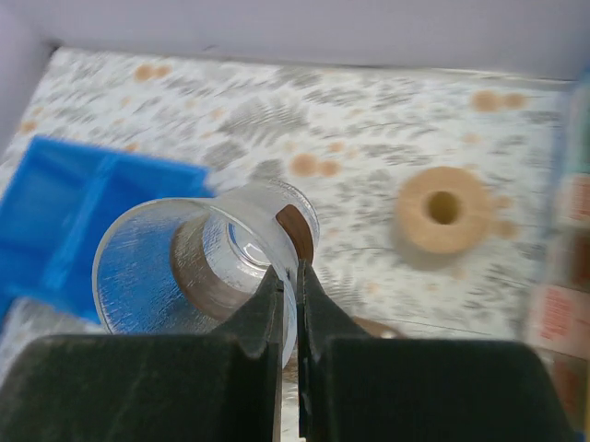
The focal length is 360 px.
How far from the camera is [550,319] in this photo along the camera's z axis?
38.6 cm

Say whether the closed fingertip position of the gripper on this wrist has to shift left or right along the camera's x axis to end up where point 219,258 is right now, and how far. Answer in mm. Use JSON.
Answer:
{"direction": "left", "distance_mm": 40}

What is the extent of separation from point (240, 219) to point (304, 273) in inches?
1.19

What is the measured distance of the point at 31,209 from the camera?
1.839 ft

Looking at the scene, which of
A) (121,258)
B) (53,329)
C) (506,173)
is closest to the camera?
(121,258)

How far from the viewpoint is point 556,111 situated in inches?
20.45

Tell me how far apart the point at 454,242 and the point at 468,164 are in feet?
0.613

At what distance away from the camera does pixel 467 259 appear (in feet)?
1.590

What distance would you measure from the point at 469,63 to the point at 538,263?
0.324m

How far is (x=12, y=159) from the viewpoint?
696 millimetres

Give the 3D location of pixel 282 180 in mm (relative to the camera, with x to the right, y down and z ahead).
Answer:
(-20, -71, 571)

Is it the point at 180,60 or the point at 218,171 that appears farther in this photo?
the point at 180,60

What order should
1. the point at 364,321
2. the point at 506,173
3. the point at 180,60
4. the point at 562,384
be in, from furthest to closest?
the point at 180,60 > the point at 506,173 > the point at 364,321 > the point at 562,384

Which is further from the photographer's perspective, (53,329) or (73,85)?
(73,85)

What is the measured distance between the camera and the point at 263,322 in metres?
0.086

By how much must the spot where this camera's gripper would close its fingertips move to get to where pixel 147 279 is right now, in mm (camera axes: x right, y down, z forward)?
(-66, 6, 15)

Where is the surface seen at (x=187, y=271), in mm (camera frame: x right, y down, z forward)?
(-55, 23, 184)

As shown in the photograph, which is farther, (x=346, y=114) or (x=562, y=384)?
(x=346, y=114)

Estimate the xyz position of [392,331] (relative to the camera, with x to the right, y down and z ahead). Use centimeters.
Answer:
(12.5, 13.7, 46.7)

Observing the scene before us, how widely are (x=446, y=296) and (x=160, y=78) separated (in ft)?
2.045

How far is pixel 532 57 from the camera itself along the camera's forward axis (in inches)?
20.75

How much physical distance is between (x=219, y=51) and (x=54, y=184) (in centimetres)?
37.2

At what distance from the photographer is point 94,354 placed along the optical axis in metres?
0.033

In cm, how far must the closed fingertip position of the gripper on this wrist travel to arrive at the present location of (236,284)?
6.0

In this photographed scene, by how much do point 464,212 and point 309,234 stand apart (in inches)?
10.88

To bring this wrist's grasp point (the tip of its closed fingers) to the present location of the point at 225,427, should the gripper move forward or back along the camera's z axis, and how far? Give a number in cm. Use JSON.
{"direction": "back", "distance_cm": 11.3}

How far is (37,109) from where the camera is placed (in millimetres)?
723
